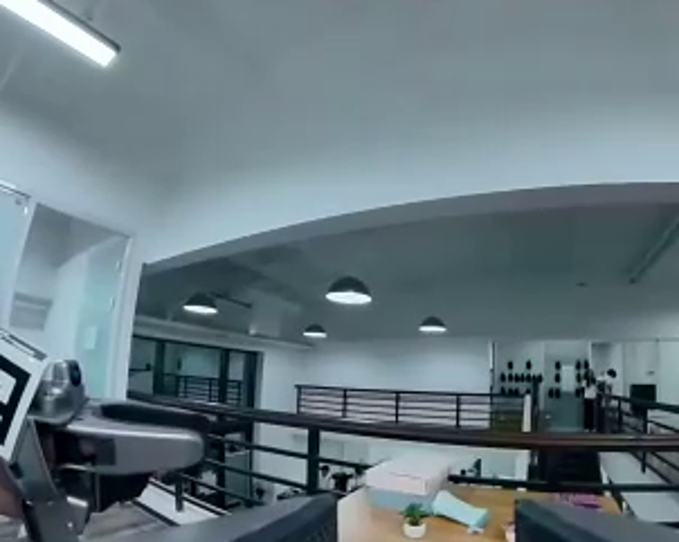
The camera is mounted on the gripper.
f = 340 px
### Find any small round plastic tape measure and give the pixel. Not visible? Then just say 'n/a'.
n/a

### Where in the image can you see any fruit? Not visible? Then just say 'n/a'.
n/a

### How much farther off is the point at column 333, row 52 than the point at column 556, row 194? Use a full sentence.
Subtracting the depth of the point at column 556, row 194 from that of the point at column 333, row 52 gives 1.13 meters.

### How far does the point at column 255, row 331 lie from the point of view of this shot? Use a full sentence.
In this image, the depth of the point at column 255, row 331 is roughly 6.23 meters.

